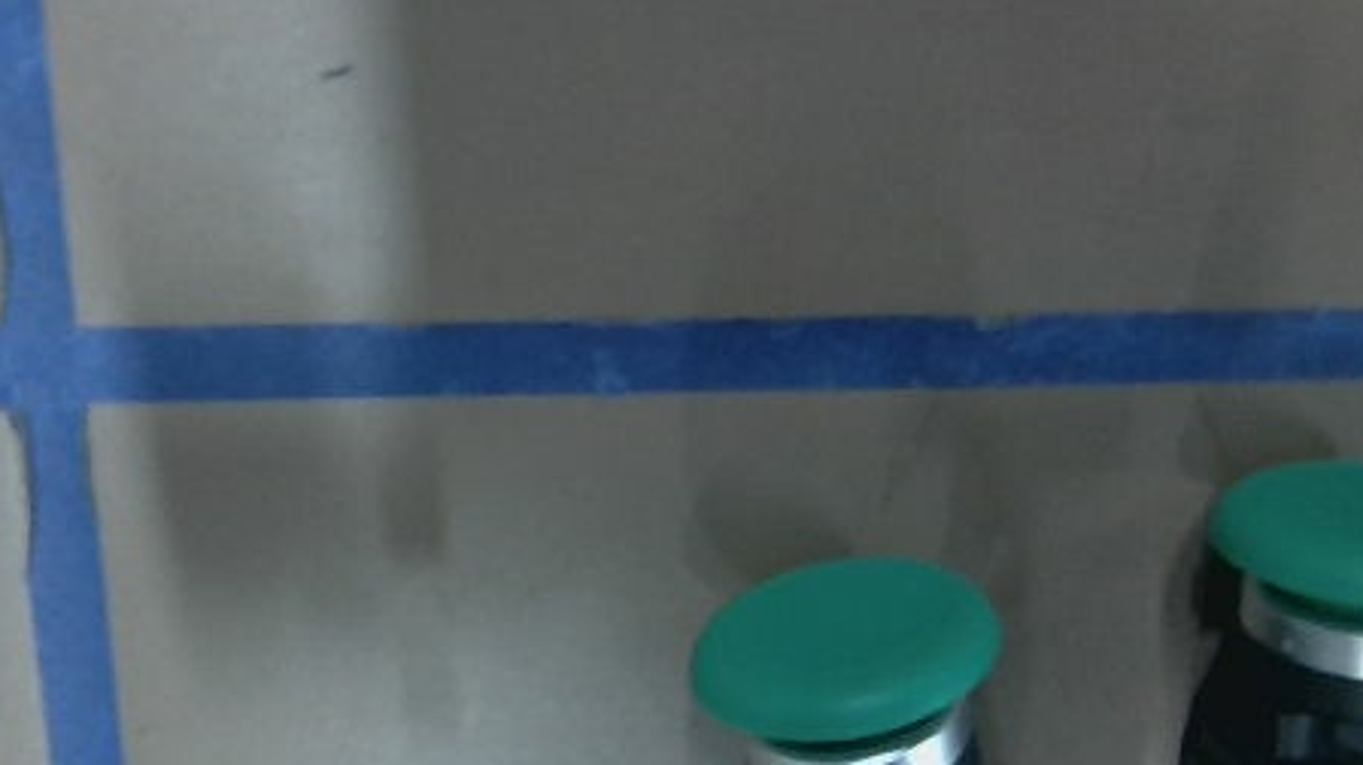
- object width the green-capped button near (845,648): 3.7cm
- the green-capped button near (845,648) depth value: 17.2cm
